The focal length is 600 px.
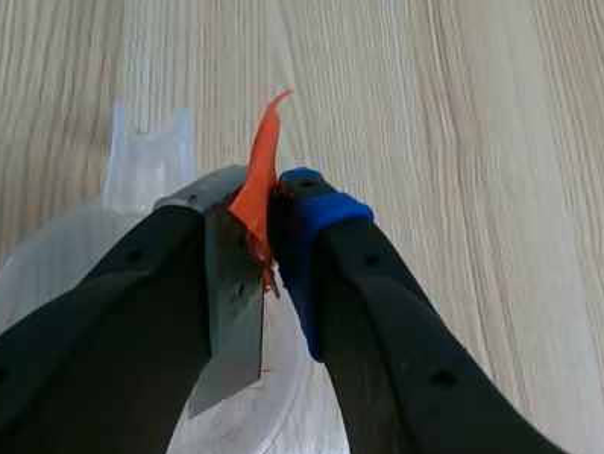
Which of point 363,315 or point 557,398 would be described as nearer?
point 363,315

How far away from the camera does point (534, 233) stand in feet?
1.106

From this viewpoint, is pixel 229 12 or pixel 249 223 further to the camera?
pixel 229 12

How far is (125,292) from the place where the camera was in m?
0.081

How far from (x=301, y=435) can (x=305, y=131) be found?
0.492ft

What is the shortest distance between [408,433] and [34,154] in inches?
10.26

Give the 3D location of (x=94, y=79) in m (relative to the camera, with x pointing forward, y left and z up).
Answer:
(0.292, 0.102, 0.073)

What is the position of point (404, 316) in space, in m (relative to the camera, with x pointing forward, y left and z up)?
(0.077, -0.013, -0.011)

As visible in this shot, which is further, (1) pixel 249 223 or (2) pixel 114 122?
(2) pixel 114 122

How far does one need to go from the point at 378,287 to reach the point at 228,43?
0.858ft

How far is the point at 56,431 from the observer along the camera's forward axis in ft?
0.220

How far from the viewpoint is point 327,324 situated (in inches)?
4.03

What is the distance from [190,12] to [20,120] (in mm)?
103

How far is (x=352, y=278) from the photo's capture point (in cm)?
8.6

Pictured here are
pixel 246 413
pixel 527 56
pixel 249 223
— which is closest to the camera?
pixel 249 223

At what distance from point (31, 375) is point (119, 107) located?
0.809 ft

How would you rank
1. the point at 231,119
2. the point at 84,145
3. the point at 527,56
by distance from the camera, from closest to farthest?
the point at 84,145
the point at 231,119
the point at 527,56

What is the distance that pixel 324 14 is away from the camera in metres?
0.336

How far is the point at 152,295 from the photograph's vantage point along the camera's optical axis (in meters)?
0.086

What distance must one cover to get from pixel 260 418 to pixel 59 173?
0.157 m

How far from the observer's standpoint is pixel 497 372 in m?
0.311

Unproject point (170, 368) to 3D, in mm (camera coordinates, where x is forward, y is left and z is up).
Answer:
(97, 21, -22)

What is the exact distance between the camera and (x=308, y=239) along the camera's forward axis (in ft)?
0.340
